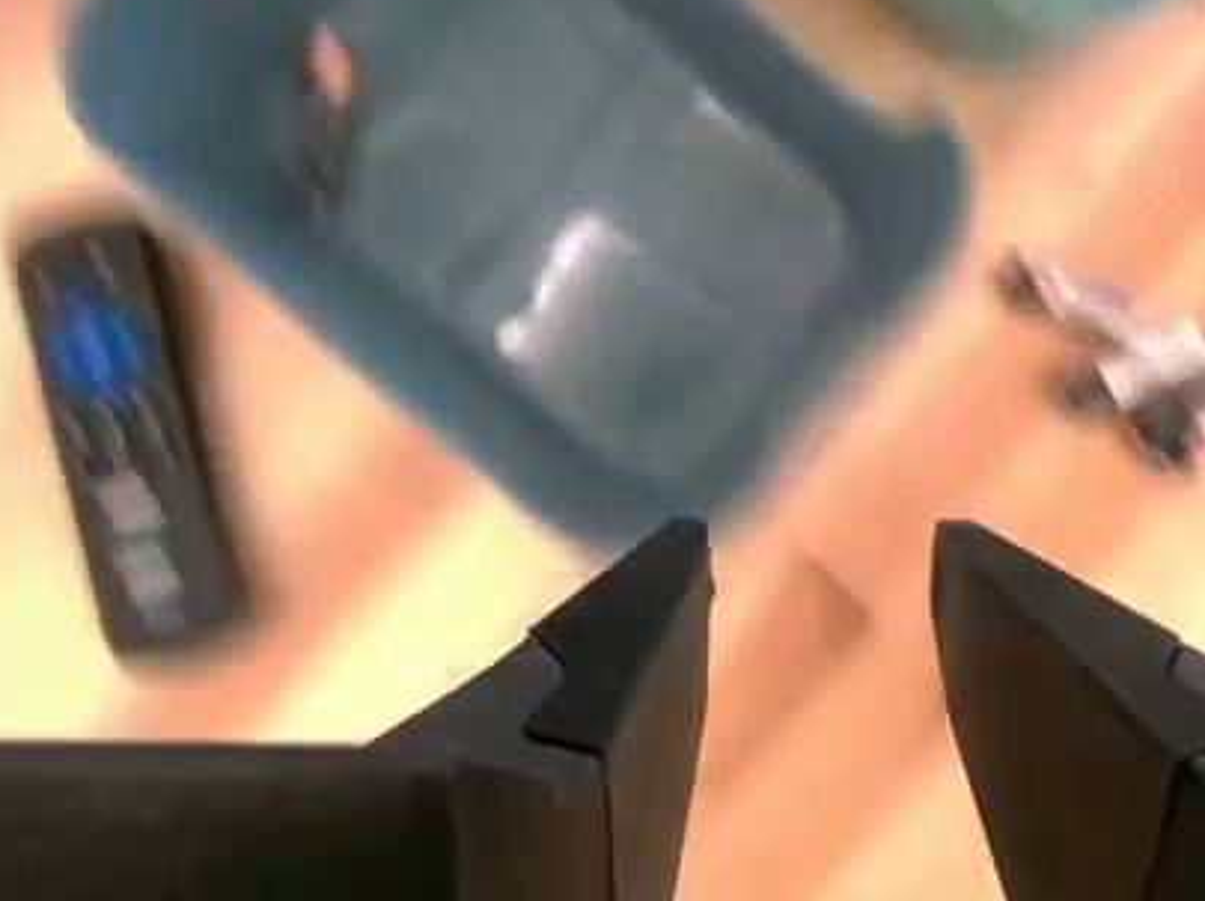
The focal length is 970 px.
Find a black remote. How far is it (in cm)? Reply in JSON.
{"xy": [168, 575], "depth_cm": 28.3}
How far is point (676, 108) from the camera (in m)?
0.307
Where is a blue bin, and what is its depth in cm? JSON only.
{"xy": [629, 233], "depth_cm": 30.7}
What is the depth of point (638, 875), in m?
0.070
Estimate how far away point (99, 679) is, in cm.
30.0
